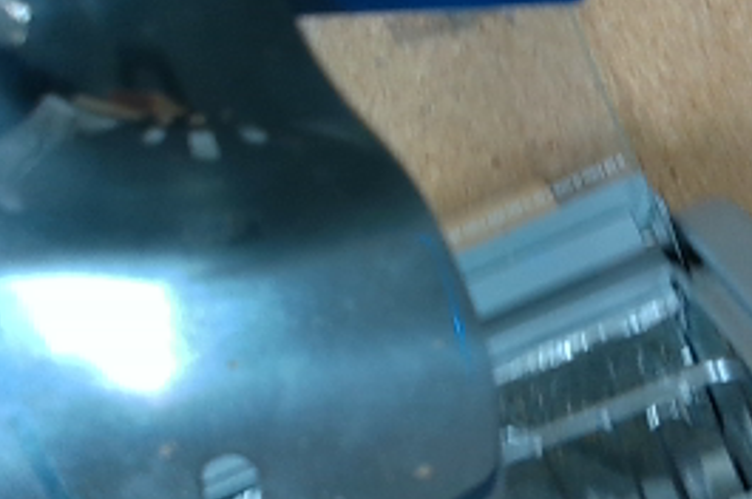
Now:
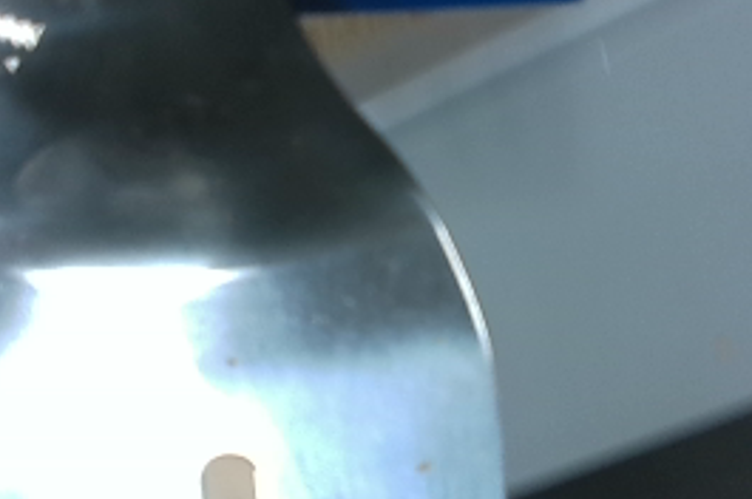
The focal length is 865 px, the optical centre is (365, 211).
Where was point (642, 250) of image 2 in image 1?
out of view
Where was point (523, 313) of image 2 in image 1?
out of view
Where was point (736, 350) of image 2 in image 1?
out of view
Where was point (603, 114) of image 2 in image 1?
out of view
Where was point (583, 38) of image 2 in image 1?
out of view
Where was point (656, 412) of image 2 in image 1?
out of view
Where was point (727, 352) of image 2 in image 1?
out of view
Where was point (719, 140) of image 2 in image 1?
out of view
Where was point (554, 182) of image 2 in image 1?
out of view
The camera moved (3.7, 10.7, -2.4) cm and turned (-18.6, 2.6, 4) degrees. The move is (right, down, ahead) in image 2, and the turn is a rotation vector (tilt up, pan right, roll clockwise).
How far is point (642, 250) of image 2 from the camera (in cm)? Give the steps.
In image 1: out of view, so can't triangulate
Depth ~ 23.2 cm
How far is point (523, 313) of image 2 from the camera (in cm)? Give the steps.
In image 1: out of view, so can't triangulate
Depth ~ 24.2 cm
